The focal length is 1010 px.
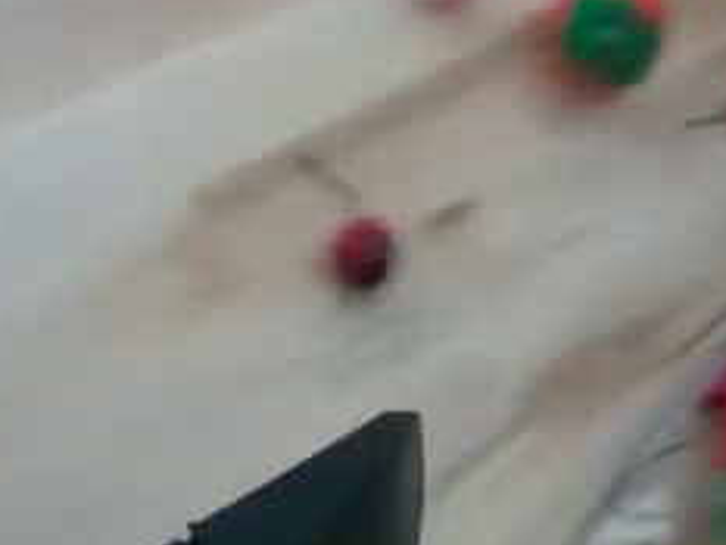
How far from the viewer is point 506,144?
1.173 feet

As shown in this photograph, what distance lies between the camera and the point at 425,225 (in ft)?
1.122

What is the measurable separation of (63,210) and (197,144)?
0.147 ft

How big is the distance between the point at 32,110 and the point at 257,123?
66mm

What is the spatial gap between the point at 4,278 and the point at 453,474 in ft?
0.467

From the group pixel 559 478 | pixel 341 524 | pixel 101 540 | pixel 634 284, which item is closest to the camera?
pixel 341 524

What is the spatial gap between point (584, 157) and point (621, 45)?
4.4cm

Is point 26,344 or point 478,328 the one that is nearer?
point 26,344

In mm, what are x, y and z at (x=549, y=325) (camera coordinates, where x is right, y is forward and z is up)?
(63, 336, -18)

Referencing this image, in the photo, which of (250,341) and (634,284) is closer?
(250,341)

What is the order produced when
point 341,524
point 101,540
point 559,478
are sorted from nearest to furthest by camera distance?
1. point 341,524
2. point 101,540
3. point 559,478

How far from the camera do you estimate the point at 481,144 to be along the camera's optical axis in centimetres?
35.6

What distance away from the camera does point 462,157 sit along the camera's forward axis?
35.3 centimetres

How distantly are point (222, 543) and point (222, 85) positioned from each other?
0.284 meters

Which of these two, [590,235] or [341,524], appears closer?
[341,524]

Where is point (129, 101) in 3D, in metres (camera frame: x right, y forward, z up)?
(-0.071, 0.340, 0.054)

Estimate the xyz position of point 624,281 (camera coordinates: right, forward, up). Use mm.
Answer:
(92, 347, -3)

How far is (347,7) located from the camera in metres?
0.366

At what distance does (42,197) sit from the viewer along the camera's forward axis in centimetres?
32.5

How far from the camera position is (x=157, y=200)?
33.0 centimetres

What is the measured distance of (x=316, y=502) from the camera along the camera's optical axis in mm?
84

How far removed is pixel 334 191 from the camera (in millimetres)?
341

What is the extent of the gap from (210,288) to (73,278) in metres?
0.038
